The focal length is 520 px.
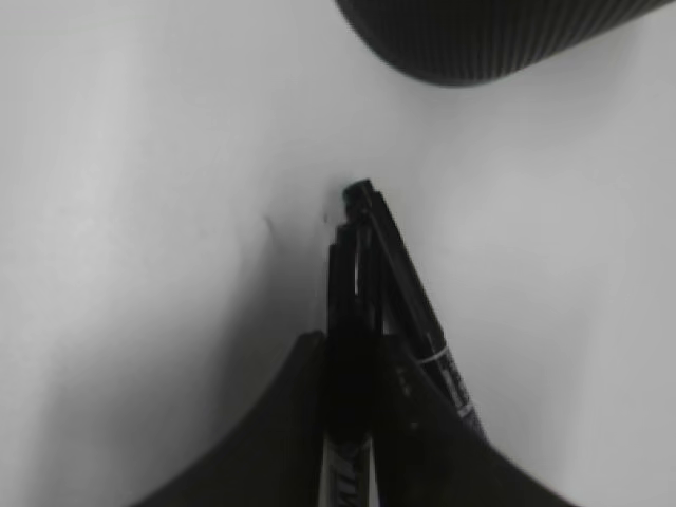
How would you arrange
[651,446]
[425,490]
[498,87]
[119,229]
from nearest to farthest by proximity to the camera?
[425,490], [119,229], [498,87], [651,446]

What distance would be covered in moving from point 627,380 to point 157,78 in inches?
6.56

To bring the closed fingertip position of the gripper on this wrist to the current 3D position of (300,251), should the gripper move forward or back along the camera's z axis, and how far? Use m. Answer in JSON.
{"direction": "forward", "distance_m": 0.020}

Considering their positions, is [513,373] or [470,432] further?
[513,373]

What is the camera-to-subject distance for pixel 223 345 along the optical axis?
0.138 metres

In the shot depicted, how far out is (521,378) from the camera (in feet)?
0.522

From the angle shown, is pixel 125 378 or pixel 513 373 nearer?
pixel 125 378

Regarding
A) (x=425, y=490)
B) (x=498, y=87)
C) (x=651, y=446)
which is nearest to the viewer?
(x=425, y=490)

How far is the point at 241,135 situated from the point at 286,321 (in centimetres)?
5.1

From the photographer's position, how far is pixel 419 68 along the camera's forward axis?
0.134m

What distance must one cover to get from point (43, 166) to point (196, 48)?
47 mm

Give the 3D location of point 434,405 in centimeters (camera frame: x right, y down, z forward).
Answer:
(1.6, 2.8, 8.7)

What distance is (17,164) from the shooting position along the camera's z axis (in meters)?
0.124

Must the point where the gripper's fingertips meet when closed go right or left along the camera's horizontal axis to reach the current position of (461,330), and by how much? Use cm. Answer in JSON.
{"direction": "right", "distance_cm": 3.4}

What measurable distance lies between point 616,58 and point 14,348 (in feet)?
0.606

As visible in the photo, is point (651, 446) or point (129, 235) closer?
point (129, 235)

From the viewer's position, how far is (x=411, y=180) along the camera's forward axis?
5.78 inches

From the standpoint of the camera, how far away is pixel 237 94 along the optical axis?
134 mm

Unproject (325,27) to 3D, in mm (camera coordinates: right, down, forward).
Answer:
(-3, -55, 138)

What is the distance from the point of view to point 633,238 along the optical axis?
0.543ft

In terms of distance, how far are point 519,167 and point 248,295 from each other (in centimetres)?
8.7

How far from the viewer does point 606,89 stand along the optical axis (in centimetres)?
16.0

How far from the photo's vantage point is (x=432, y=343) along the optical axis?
0.140 meters

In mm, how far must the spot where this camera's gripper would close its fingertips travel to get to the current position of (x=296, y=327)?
26

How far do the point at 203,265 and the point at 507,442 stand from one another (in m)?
0.105

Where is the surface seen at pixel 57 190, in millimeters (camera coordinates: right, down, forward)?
(-67, -11, 126)

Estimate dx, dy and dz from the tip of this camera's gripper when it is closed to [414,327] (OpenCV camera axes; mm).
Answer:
(18, -7, 18)
